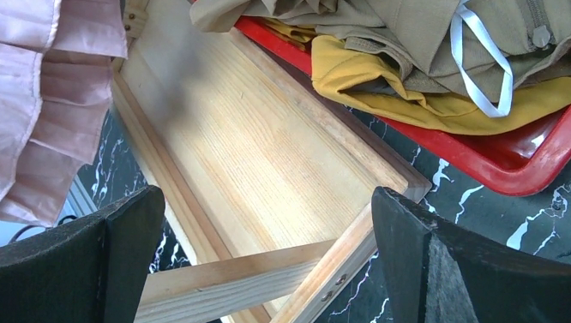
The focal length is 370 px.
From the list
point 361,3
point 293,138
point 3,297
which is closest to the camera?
point 3,297

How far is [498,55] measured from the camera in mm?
207

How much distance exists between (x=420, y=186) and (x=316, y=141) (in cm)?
12.5

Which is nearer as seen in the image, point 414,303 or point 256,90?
point 414,303

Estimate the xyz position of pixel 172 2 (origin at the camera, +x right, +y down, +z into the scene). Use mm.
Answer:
(-177, -249, 572)

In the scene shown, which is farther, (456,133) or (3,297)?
(456,133)

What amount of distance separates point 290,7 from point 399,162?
14.6 cm

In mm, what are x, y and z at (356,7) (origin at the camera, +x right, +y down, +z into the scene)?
(50, -109, 259)

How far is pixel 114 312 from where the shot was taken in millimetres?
107

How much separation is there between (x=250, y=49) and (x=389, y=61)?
0.602ft

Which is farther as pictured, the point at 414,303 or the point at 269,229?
the point at 269,229

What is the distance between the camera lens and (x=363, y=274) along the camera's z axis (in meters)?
0.34

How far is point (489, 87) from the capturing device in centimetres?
21.9

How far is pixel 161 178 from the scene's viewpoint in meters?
0.50

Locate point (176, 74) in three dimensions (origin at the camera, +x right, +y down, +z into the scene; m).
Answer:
(-0.164, -0.130, 0.553)

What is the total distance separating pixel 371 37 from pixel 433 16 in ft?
0.14

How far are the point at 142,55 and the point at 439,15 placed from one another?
54.9cm

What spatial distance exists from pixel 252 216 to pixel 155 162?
18.2 centimetres

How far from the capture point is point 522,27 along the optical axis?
19.7 cm

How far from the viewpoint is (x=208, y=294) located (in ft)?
0.74

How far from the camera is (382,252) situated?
0.14 meters

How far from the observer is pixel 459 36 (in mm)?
211

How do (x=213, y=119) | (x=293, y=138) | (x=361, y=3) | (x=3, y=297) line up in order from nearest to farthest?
(x=3, y=297)
(x=361, y=3)
(x=293, y=138)
(x=213, y=119)
